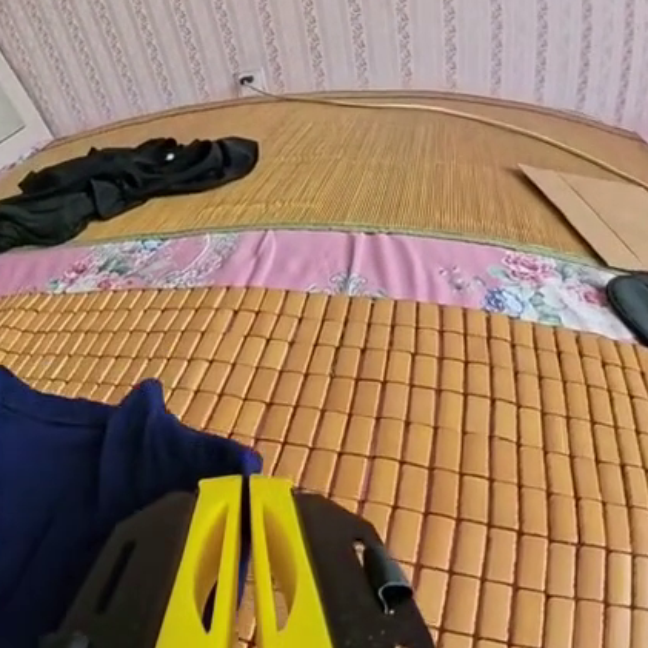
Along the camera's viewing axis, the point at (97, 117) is 1.308 meters out.
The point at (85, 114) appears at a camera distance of 1.304 meters.
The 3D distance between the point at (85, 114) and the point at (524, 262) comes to 1.441 meters.
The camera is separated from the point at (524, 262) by 0.490 meters.
